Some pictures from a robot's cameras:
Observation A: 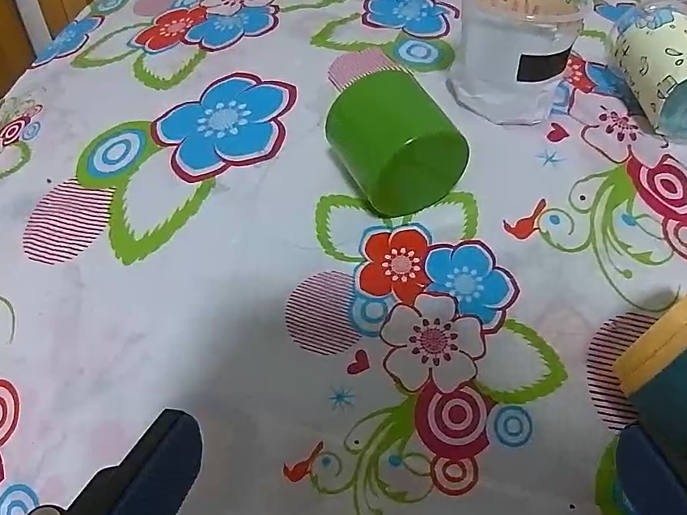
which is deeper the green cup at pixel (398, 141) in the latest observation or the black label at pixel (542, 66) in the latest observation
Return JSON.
{"result": "black label"}

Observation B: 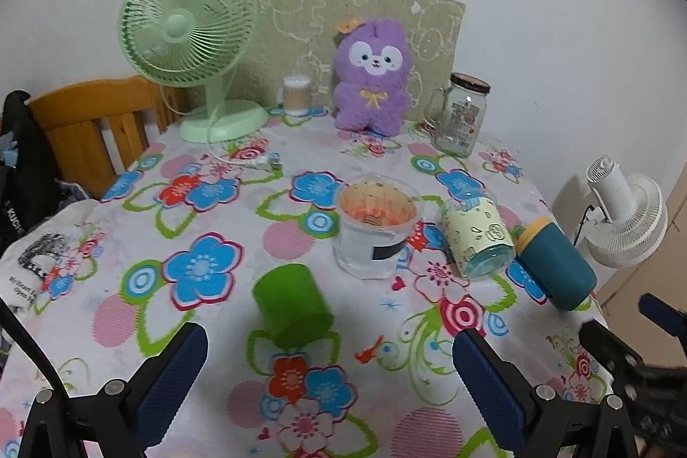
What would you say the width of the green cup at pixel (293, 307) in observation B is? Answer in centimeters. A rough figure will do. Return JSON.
{"result_cm": 5}

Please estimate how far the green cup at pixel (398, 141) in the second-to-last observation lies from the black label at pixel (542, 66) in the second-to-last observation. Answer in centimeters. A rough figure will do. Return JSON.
{"result_cm": 10}

